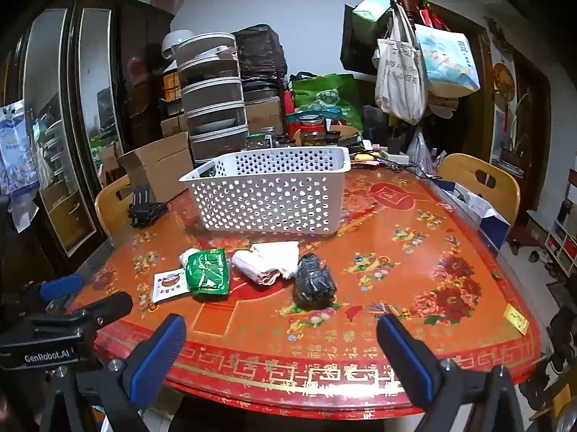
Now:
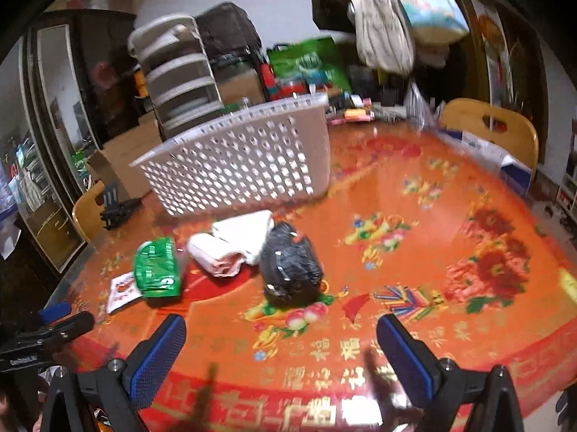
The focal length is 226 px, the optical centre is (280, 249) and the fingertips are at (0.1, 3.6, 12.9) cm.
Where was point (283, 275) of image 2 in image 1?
[313, 287]
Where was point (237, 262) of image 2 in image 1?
[274, 276]
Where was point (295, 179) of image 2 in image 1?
[317, 220]
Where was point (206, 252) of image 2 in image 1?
[253, 266]
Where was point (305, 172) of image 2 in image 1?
[325, 216]
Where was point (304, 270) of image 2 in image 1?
[326, 286]
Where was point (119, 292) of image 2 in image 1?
[164, 286]
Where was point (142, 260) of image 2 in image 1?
[195, 264]
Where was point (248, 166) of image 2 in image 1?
[284, 205]
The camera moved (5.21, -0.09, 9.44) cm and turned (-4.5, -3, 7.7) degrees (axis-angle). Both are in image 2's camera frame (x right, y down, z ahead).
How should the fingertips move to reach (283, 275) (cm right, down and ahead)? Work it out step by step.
Same point in image 1: (313, 287)
Lens distortion: small
With the camera's turn undone = (313, 287) rotated by (4.5, 3, -7.7) degrees = (328, 264)
Shift in x = 328 - 283 = 45 px
Pixels from centre = 328 - 280 = 48 px
Depth = (focal length * move right - pixels from centre * move ahead) / shift = (226 * 5.21 - 48 * 9.44) / 45 = (1177.46 - 453.12) / 45 = 724.34 / 45 = 16.1 cm
Right of the camera = (x - centre x) * depth / focal length = (283 - 280) * 16.1 / 226 = 0.2 cm
Down from the camera = (y - centre y) * depth / focal length = (275 - 249) * 16.1 / 226 = 1.9 cm
Offset = (right, down, depth) - fingertips = (0.2, 1.9, 16.1) - (0.1, 3.6, 12.9) = (0.1, -1.7, 3.2) cm
Between the fingers? no
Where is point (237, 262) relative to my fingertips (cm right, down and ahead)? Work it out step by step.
Same point in image 1: (274, 276)
Lens distortion: small
With the camera's turn undone = (274, 276) rotated by (4.5, 3, -7.7) degrees = (288, 258)
Shift in x = 288 - 237 = 51 px
Pixels from centre = 288 - 280 = 8 px
Depth = (focal length * move right - pixels from centre * move ahead) / shift = (226 * 5.21 - 8 * 9.44) / 51 = (1177.46 - 75.52) / 51 = 1101.94 / 51 = 21.6 cm
Right of the camera = (x - centre x) * depth / focal length = (237 - 280) * 21.6 / 226 = -4.1 cm
Down from the camera = (y - centre y) * depth / focal length = (262 - 249) * 21.6 / 226 = 1.2 cm
Offset = (right, down, depth) - fingertips = (-4.1, 1.2, 21.6) - (0.1, 3.6, 12.9) = (-4.2, -2.4, 8.7) cm
Between the fingers? no
